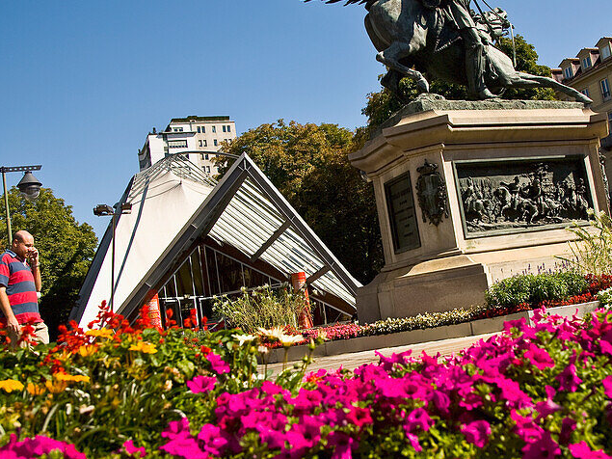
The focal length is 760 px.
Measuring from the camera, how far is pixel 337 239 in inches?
1568

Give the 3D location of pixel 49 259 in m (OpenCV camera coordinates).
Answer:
(-21.79, 2.59, 66.12)

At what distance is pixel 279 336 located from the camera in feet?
12.9

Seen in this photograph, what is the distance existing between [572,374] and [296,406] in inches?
43.8

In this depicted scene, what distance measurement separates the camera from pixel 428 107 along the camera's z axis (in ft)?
38.2

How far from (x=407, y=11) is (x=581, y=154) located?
12.7 ft

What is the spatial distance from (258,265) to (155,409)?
25379 millimetres

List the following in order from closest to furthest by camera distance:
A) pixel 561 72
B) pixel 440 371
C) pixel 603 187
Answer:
pixel 440 371
pixel 603 187
pixel 561 72

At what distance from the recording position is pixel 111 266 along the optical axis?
30.9 m

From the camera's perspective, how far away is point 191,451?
8.71 ft

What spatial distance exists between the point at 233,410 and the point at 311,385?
0.82 meters

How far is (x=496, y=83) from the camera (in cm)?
1310

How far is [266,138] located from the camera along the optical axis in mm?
44868

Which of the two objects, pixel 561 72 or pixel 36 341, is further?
pixel 561 72

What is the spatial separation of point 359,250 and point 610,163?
2858 centimetres

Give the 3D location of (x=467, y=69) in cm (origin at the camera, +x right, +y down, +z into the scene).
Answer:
(282, -278, 1300)

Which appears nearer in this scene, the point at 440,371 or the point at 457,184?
the point at 440,371

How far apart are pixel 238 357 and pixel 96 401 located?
34.0 inches

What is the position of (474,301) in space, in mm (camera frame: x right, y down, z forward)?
(2386, 1015, 10538)

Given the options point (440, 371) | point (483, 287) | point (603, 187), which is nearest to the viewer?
point (440, 371)

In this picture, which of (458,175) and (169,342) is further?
(458,175)

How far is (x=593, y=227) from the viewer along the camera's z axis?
474 inches

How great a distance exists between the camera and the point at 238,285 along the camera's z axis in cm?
3045
